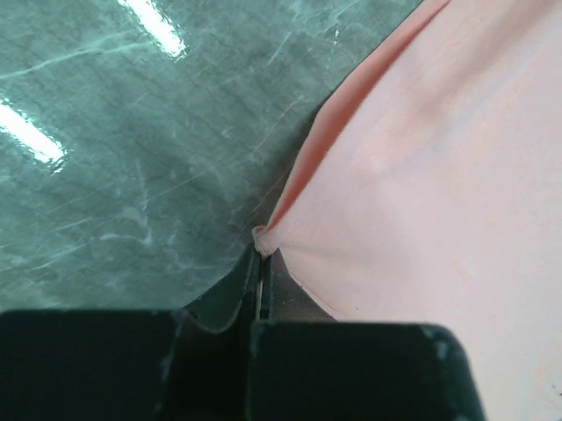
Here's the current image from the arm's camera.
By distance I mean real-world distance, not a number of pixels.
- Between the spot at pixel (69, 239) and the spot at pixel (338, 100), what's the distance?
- 15.8 cm
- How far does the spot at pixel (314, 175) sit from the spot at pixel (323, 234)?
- 4.1 cm
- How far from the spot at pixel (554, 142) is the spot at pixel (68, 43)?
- 36.3 cm
